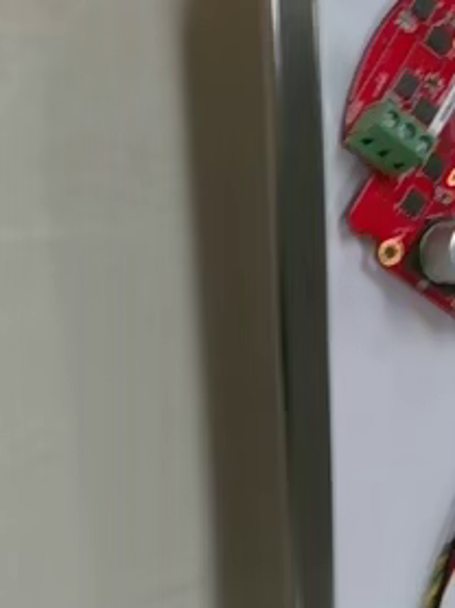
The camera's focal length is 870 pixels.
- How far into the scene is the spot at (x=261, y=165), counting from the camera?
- 21.1 centimeters
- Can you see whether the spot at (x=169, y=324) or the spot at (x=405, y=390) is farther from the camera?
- the spot at (x=405, y=390)
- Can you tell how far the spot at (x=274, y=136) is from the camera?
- 17.9 centimeters
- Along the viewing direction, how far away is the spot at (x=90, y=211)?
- 19.3 centimeters
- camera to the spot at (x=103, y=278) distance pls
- 19.6 centimeters
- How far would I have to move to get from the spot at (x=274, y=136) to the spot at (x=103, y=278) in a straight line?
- 4.9 centimeters
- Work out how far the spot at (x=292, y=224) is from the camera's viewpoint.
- 18.3 centimeters
